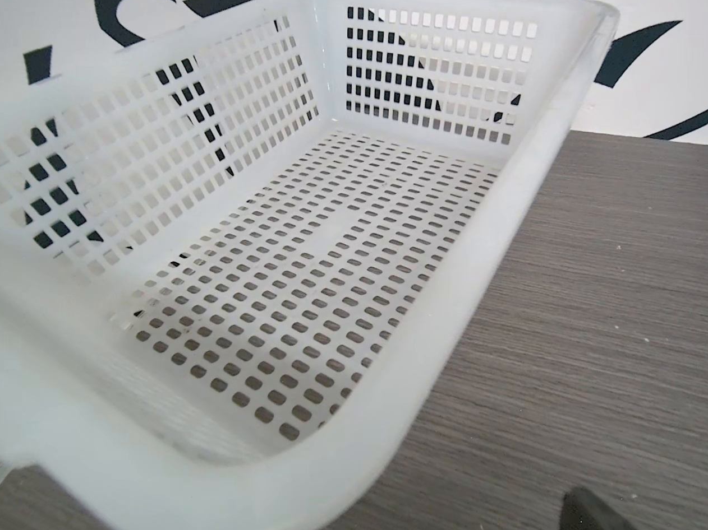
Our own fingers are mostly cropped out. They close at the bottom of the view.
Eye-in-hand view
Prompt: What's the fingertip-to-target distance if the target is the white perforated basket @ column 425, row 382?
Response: About 3.6 cm.

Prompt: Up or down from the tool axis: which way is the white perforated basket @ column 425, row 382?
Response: Up.

